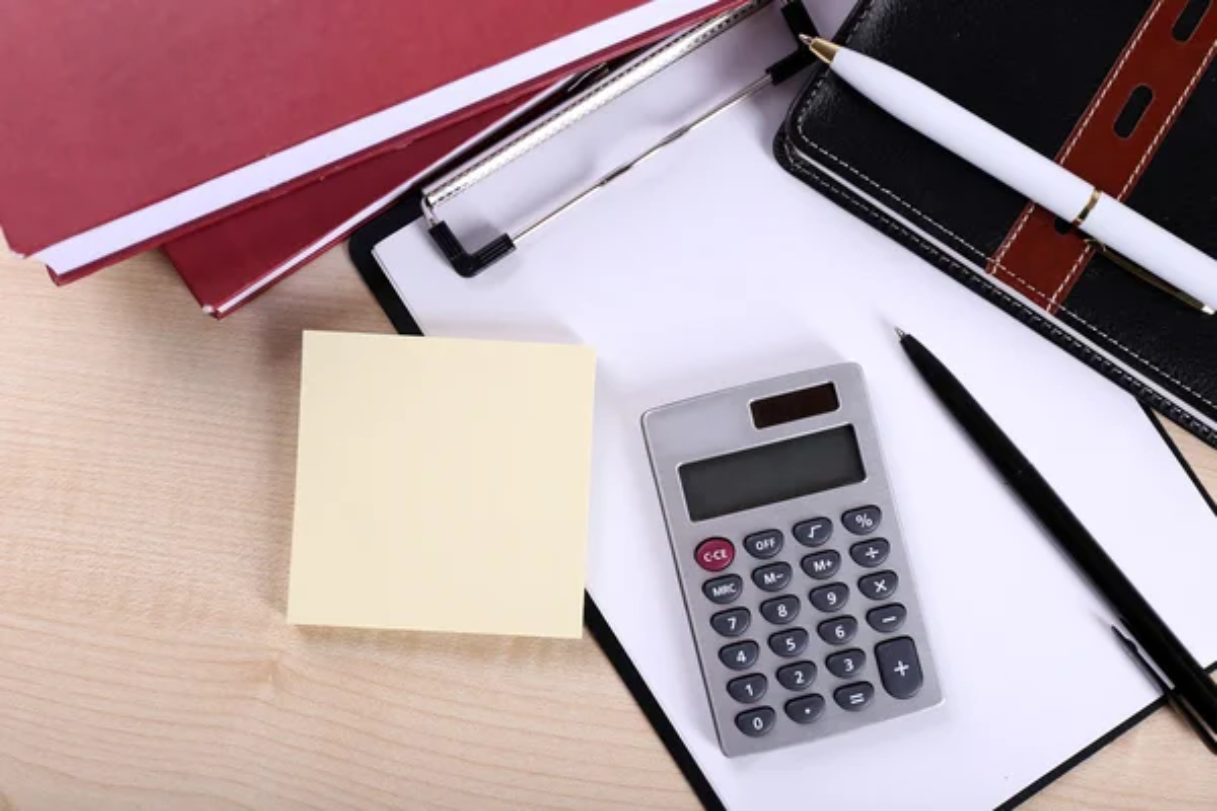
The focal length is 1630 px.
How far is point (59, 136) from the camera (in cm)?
38.1
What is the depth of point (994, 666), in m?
0.42
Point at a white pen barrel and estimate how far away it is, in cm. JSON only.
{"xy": [966, 134], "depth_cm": 41.6}
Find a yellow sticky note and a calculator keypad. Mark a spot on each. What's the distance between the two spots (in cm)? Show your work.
Yellow sticky note: pixel (443, 483), depth ≈ 42.3 cm
Calculator keypad: pixel (812, 627), depth ≈ 42.1 cm
Gap across the image ≈ 10.2 cm
Depth gap = 42.3 − 42.1 = 0.2 cm
Distance = √(gap across the image² + depth gap²) = √(10.2² + 0.2²) = 10.2 cm
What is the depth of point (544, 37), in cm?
39.1
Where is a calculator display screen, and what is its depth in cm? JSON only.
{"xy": [771, 473], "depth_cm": 42.8}
